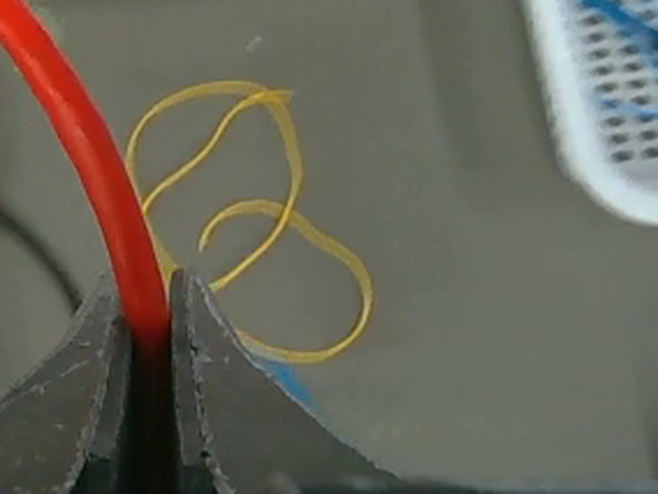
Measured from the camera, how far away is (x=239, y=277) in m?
0.473

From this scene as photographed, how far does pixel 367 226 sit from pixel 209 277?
0.284ft

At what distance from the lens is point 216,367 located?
0.331 feet

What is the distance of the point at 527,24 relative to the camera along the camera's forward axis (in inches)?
20.22

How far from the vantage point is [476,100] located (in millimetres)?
503

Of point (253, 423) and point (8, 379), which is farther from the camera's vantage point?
point (8, 379)

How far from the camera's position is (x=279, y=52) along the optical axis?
1.622 feet

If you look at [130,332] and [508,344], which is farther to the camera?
[508,344]

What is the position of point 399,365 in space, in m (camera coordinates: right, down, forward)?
(0.034, 0.059, 0.476)

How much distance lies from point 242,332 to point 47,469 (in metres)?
0.398

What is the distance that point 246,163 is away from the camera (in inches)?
19.00

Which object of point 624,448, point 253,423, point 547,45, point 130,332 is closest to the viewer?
point 253,423

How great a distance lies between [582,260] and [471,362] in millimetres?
80

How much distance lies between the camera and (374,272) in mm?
482

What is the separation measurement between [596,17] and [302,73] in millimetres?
163

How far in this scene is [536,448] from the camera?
0.478m

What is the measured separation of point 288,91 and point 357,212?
7.5 cm

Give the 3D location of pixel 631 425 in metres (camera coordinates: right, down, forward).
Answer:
(0.147, 0.087, 0.487)

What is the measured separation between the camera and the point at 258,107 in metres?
0.488

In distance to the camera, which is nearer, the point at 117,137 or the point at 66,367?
the point at 66,367

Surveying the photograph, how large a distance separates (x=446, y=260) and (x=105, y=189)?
387 mm

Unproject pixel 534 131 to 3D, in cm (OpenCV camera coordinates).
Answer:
(10.7, -6.3, 50.4)

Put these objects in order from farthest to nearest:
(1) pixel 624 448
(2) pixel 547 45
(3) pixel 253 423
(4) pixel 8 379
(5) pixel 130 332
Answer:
(1) pixel 624 448
(4) pixel 8 379
(2) pixel 547 45
(5) pixel 130 332
(3) pixel 253 423
